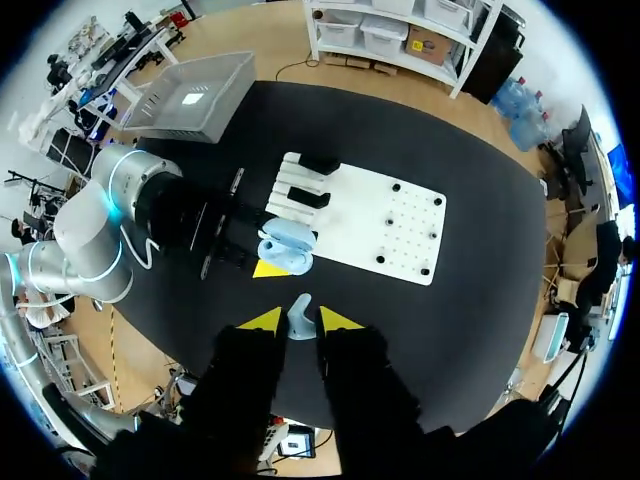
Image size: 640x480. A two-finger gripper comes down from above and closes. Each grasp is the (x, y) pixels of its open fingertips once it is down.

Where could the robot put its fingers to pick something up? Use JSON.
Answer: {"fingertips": [[285, 194], [335, 206]]}

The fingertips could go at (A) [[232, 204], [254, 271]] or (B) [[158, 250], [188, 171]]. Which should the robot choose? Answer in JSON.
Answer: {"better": "B", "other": "too_narrow"}

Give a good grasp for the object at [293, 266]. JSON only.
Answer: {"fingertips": [[229, 269], [257, 202]]}

